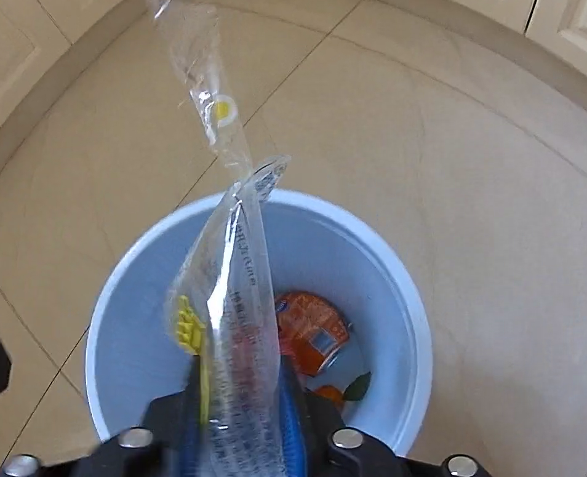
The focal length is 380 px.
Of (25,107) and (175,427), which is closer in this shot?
(175,427)

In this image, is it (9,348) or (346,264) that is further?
(9,348)

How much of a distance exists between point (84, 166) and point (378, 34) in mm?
624

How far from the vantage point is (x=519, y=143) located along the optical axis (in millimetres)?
551

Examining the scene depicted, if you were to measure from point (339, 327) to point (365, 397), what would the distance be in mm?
83

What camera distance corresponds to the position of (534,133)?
0.55 metres

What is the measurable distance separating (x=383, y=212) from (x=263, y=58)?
1.242 feet

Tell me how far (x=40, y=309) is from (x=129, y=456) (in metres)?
0.64

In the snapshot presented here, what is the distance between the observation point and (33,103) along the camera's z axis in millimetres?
668

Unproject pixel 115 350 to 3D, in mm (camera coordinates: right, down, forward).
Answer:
(-136, 86, 262)

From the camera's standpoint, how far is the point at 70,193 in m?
0.62

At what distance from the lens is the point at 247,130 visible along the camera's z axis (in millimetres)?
611

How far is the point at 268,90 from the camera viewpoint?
0.64 meters

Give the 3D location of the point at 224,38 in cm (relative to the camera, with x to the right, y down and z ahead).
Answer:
(-12.8, -42.0, 70.7)

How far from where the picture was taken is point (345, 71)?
2.083 ft

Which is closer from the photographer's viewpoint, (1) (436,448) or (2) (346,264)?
(2) (346,264)

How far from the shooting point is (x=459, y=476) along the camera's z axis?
5.9cm

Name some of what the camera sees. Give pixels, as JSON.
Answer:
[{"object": "clear plastic bag", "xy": [238, 323]}]
